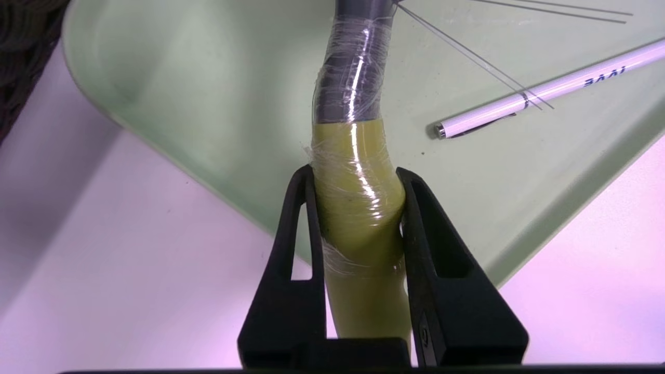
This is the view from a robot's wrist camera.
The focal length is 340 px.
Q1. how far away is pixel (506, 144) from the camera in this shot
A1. ~7.2 in.

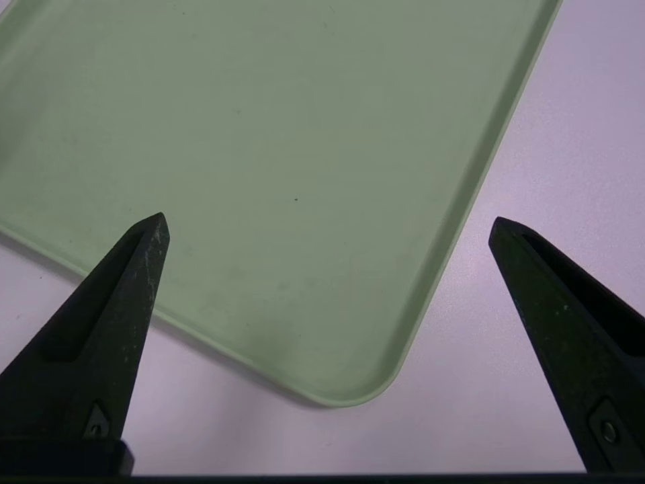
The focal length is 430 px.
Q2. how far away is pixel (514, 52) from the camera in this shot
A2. ~11.1 in.

